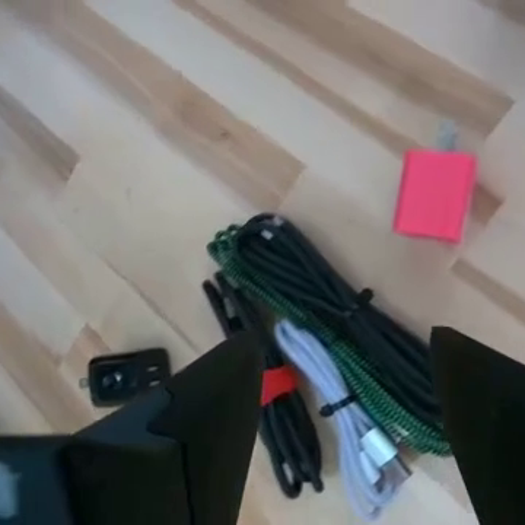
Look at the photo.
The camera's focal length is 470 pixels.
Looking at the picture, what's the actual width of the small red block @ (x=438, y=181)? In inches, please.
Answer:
1.3 in
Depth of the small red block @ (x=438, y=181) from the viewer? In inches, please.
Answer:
8.6 in
